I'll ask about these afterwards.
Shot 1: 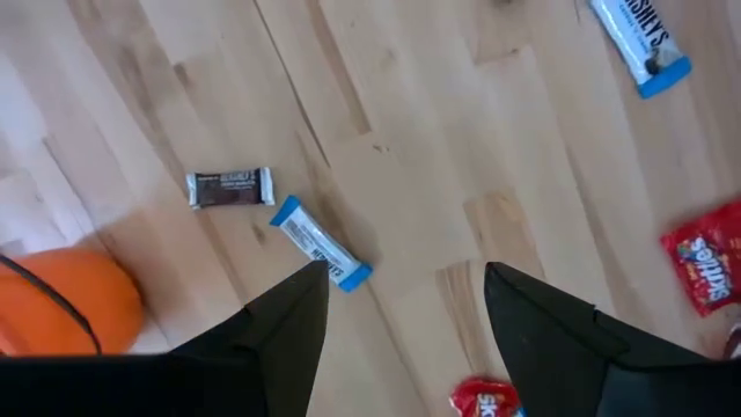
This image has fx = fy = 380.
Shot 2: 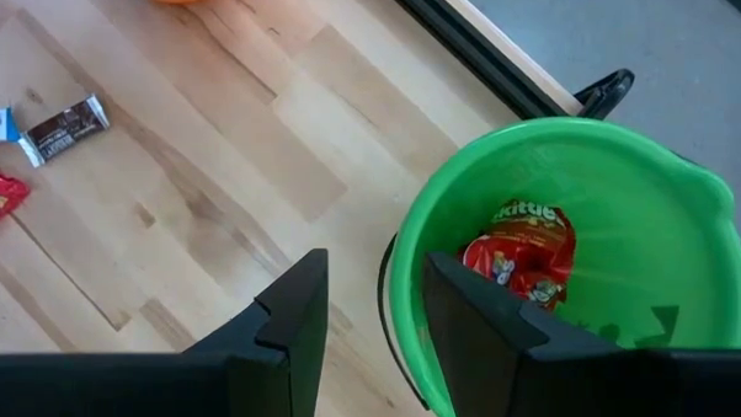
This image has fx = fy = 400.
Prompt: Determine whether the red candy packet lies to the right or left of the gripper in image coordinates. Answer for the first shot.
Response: right

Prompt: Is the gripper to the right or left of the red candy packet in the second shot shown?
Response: left

